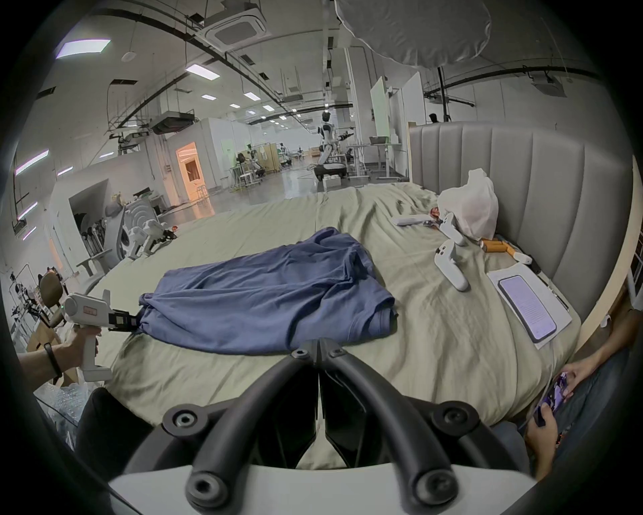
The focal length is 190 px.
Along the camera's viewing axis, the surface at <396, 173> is 144.6 in out.
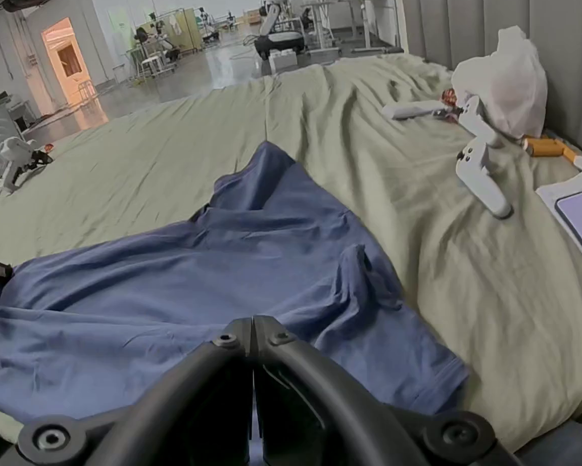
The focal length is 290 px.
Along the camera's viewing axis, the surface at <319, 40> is 144.7 in out.
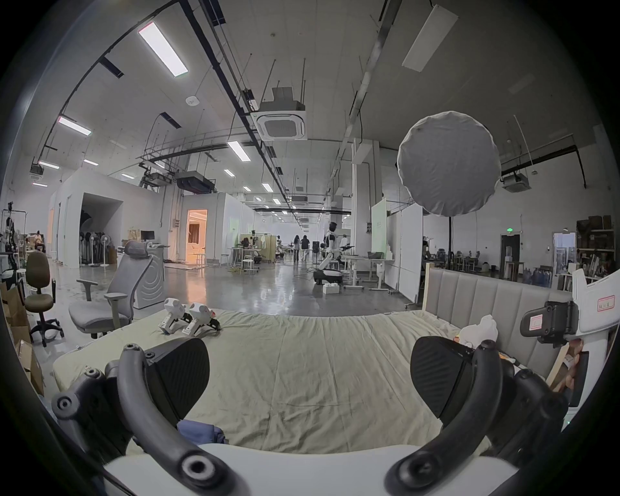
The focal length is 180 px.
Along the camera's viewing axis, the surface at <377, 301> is 124.3 in out.
